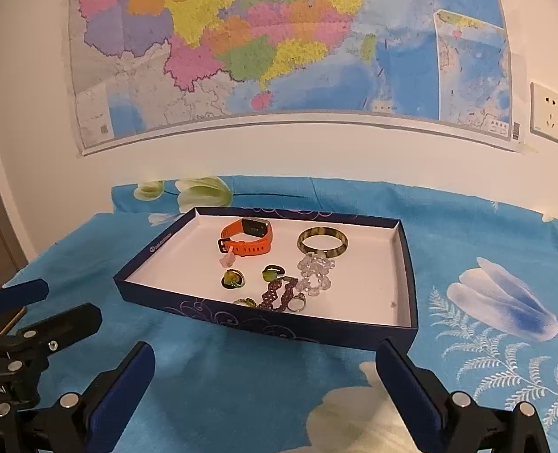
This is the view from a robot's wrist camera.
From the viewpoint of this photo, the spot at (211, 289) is 27.5 centimeters away.
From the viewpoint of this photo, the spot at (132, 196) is 54.7 centimeters away.
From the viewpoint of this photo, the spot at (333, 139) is 41.2 centimeters away.
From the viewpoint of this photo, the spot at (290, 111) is 41.0 centimeters away.
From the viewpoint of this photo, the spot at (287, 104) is 40.6 centimeters away.
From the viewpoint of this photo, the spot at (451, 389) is 14.8 centimeters away.
